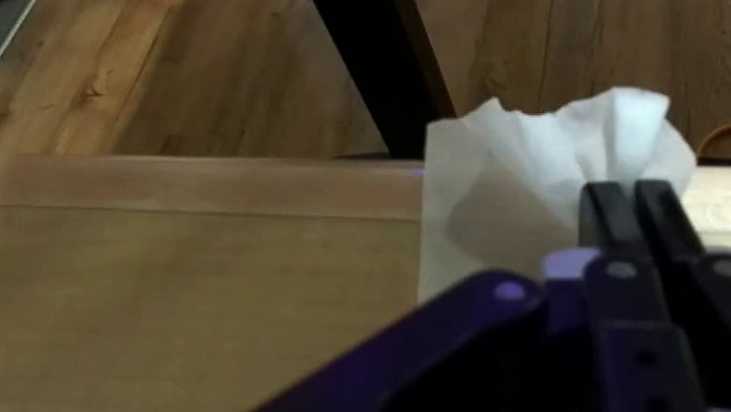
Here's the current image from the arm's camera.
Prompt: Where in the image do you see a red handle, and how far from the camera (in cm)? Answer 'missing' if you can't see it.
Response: missing

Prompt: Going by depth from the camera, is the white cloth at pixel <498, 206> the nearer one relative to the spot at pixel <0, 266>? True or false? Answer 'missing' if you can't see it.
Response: true

